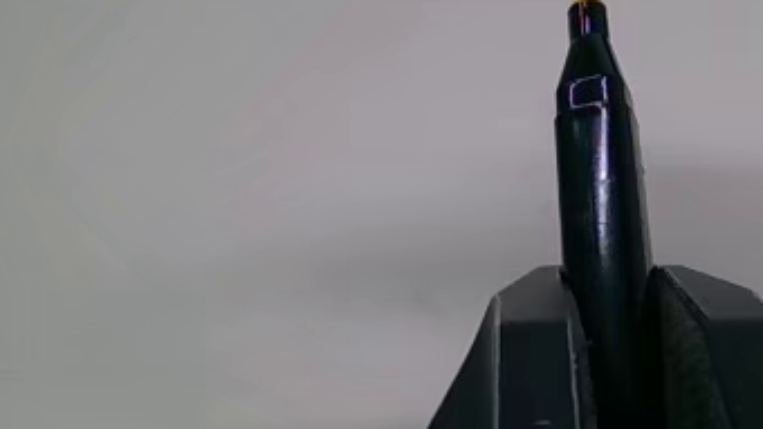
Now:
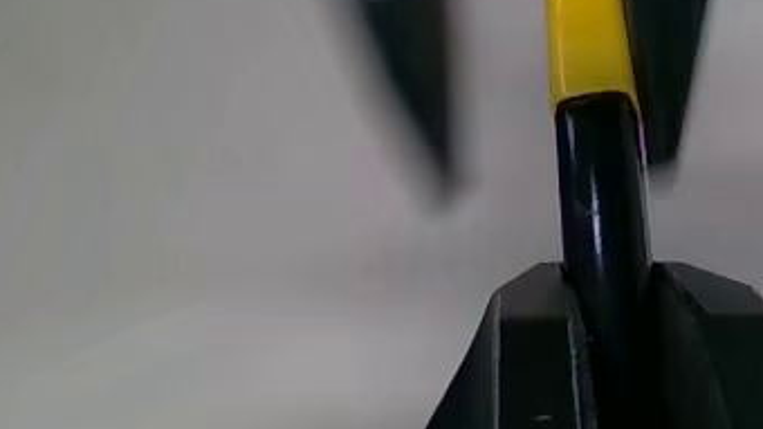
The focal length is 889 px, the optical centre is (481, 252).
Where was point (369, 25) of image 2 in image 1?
moved
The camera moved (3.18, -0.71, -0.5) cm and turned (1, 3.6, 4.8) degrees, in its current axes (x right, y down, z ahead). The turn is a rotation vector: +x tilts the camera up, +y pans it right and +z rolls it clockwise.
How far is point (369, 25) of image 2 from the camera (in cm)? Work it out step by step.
In image 1: it moved, so can't triangulate
Depth by eye ≈ 11.1 cm
